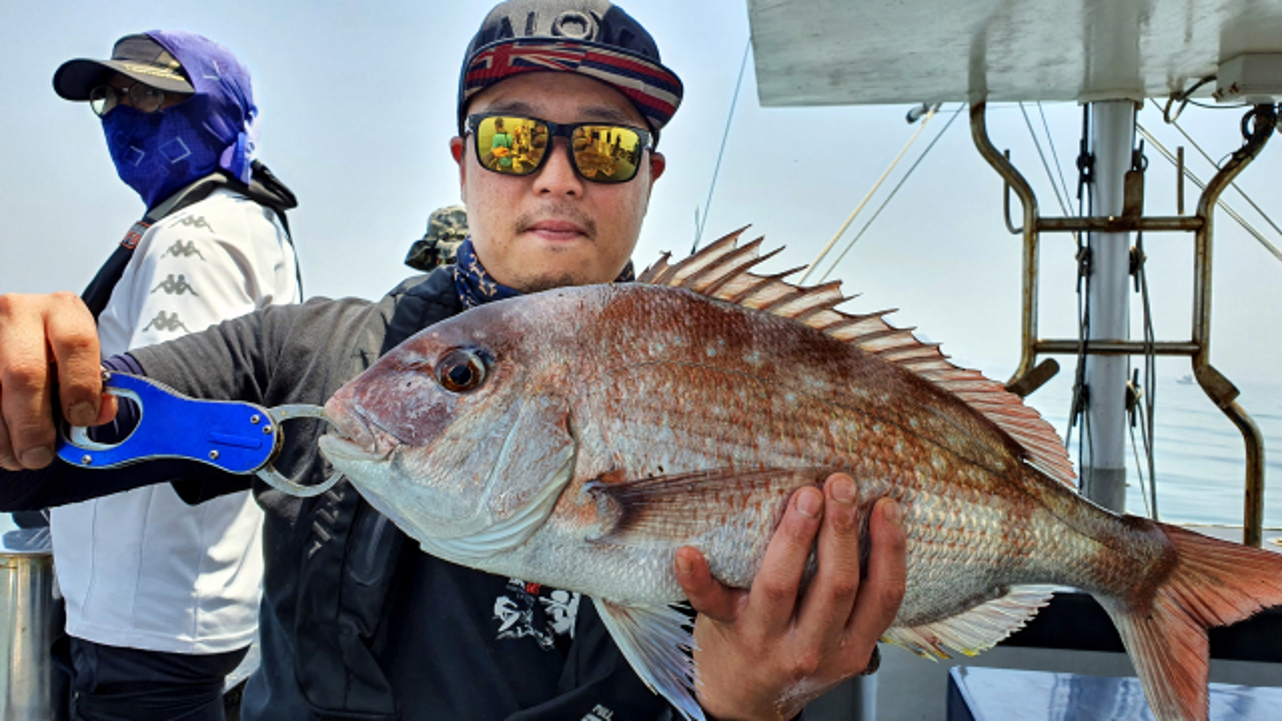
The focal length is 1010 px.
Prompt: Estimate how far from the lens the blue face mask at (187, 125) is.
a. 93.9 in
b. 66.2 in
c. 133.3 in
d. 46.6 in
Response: d

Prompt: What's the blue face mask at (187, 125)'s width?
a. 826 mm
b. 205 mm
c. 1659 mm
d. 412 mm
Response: b

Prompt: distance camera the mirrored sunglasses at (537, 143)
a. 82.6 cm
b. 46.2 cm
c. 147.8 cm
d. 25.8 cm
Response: a

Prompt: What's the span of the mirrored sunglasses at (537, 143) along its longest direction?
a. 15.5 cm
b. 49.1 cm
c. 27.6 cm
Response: a

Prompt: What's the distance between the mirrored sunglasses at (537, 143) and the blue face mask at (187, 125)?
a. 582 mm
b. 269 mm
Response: a

